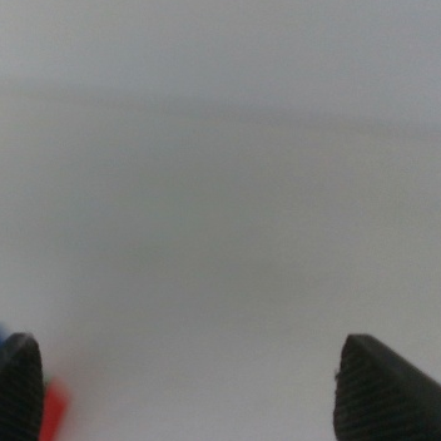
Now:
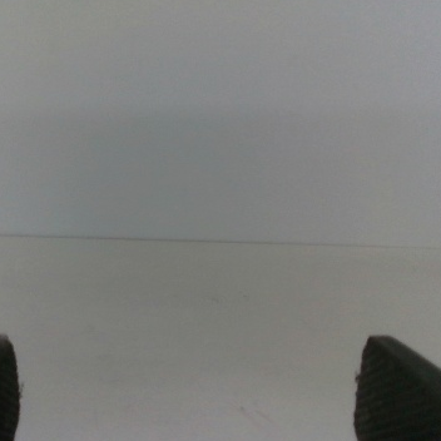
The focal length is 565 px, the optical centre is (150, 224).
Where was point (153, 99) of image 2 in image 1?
out of view
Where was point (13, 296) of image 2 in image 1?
[162, 194]
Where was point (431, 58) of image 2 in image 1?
out of view
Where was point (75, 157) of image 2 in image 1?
[239, 38]
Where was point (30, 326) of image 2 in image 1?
[183, 230]
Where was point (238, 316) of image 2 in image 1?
[418, 238]
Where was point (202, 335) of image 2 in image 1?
[375, 257]
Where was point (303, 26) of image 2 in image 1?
out of view
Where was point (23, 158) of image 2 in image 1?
[176, 37]
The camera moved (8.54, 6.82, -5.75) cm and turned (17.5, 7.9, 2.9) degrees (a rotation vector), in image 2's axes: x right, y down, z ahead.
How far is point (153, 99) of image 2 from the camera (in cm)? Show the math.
In image 1: out of view, so can't triangulate
Estimated depth ≈ 58.1 cm
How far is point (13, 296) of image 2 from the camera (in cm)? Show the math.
In image 1: (162, 194)
Lens distortion: small
Corrected for the turn = (162, 194) rotated by (-17.5, -7.9, -2.9) degrees = (85, 372)
Parallax in y = 372 - 296 = 76 px
Pixels from centre = 372 - 224 = 148 px
Depth = (focal length · move down - pixels from centre · move ahead) / parallax = (565 · 6.82 - 148 · (-5.75)) / 76 = (3853.3 - (-851)) / 76 = 4704.3 / 76 = 61.9 cm
